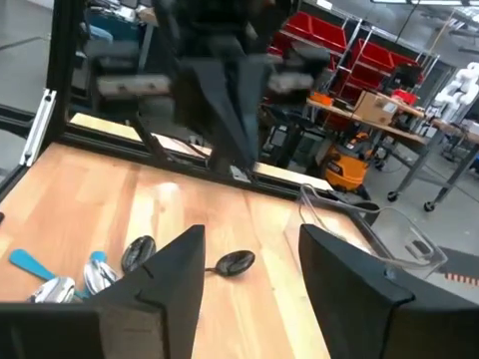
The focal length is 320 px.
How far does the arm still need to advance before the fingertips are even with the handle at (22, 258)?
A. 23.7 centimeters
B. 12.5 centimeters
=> A. 23.7 centimeters
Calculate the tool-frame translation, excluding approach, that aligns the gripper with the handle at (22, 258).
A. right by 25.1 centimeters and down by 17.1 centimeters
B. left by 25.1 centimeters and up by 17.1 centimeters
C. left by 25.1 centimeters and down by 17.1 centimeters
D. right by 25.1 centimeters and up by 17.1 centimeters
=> C. left by 25.1 centimeters and down by 17.1 centimeters
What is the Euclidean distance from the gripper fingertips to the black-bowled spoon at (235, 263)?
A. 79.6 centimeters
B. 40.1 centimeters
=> B. 40.1 centimeters
